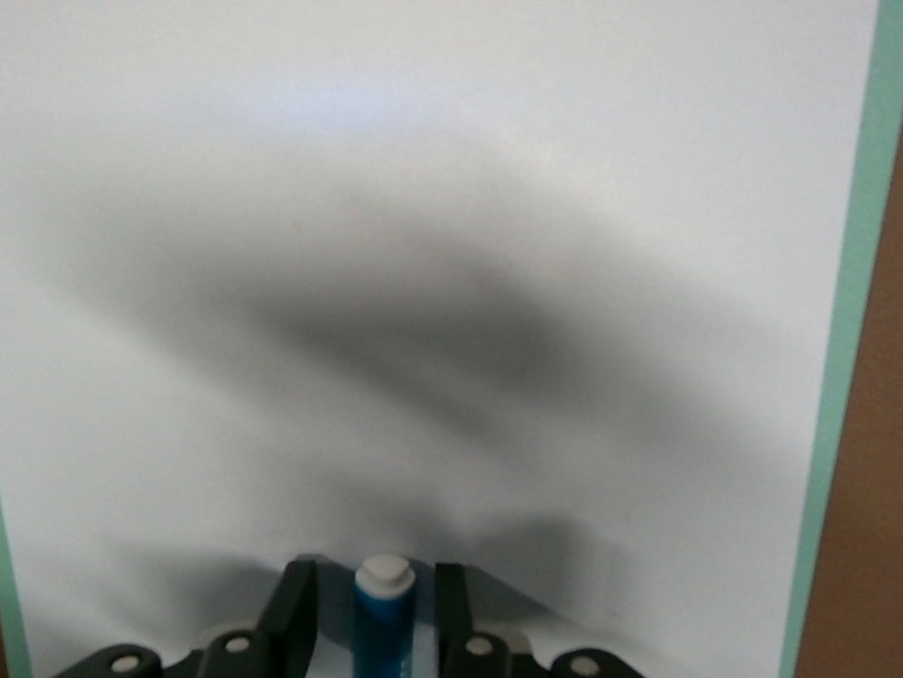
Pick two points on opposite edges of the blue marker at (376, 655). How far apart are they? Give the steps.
Physical span ≈ 1.4 cm
Opposite edges: (354, 655), (411, 655)
Apparent span = 411 - 354 = 57 px
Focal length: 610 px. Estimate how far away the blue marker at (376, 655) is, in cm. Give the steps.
Distance from the camera = focal length × physical span / apparent span = 610 × 1.4 / 57 = 15.0 cm
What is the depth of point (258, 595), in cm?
16.7
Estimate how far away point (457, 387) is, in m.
0.150
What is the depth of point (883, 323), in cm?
14.1
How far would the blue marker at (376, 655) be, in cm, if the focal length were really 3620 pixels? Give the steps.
Distance from the camera = focal length × physical span / apparent span = 3620 × 1.4 / 57 = 88.9 cm
